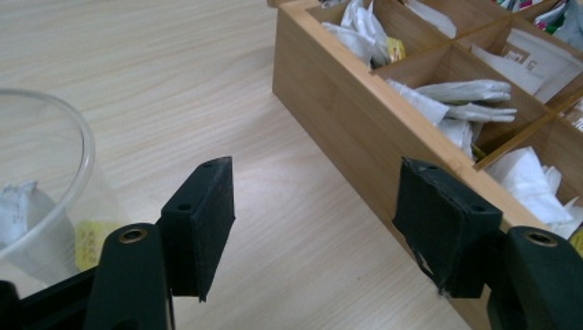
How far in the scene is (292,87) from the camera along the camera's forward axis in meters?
0.22

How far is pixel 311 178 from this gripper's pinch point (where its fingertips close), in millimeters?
95

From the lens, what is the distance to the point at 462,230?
0.229ft

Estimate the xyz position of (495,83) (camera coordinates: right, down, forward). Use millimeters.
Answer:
(106, -42, 152)

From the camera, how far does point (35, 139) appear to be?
0.12 m

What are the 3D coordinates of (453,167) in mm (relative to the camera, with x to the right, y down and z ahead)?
(72, 1, 130)

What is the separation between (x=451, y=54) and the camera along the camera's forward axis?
18.8 centimetres

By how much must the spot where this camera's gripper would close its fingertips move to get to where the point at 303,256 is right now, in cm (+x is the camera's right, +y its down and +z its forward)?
(-0.3, 4.8, 6.4)

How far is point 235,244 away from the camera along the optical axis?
177 mm

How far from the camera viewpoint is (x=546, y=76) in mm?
202

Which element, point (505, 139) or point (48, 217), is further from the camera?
point (505, 139)

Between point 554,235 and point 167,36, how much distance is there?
1.012ft

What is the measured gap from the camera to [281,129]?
0.23m

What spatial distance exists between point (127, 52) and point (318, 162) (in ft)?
0.65

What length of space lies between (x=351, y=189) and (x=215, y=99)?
128 mm

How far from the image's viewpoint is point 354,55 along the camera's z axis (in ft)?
0.55

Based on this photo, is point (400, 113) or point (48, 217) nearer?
point (48, 217)

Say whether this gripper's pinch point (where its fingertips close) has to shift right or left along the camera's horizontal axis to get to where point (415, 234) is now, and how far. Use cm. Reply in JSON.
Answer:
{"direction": "right", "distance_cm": 2.7}

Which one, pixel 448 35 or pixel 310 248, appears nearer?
pixel 310 248

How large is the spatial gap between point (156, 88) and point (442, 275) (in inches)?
9.39

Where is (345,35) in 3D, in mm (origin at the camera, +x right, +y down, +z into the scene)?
(33, -77, 177)

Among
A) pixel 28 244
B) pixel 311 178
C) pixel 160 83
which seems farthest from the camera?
pixel 160 83

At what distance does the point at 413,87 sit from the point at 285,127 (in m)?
0.10

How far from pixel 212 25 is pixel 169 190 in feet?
0.62

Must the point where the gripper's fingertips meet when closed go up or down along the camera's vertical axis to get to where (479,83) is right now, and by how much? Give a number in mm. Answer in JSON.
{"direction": "up", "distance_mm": 48}

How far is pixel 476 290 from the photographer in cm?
7.3

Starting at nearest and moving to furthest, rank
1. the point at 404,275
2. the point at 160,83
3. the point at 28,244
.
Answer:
the point at 28,244, the point at 404,275, the point at 160,83
